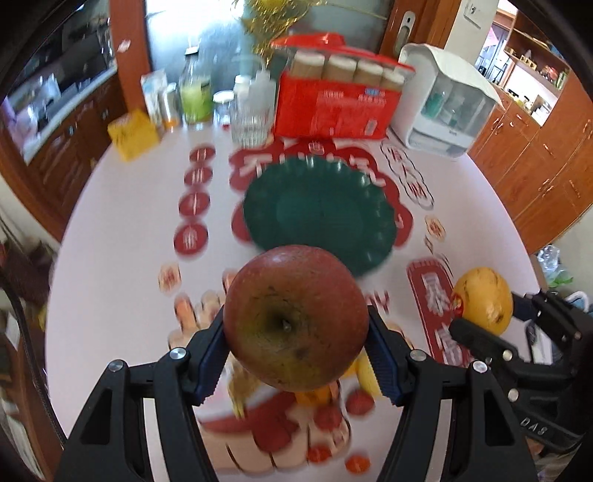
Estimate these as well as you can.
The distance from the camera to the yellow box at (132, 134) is 14 in.
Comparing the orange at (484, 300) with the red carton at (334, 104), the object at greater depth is the red carton.
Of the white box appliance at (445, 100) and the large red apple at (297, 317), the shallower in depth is the large red apple.
